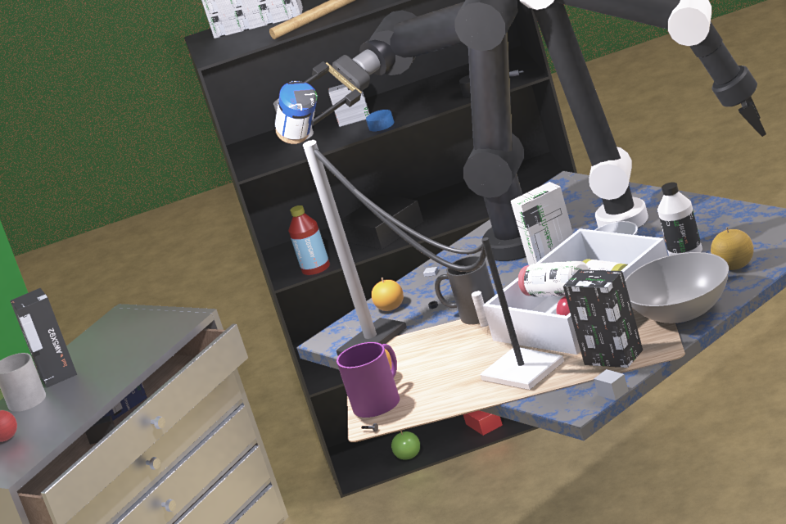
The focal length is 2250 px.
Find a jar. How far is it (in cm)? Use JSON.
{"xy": [295, 111], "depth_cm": 442.3}
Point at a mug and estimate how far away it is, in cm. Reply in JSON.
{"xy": [369, 378], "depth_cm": 399.2}
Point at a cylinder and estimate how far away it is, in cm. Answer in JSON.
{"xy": [480, 308], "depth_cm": 420.3}
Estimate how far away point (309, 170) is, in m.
5.297
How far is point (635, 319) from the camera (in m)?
4.080
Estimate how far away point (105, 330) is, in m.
5.172
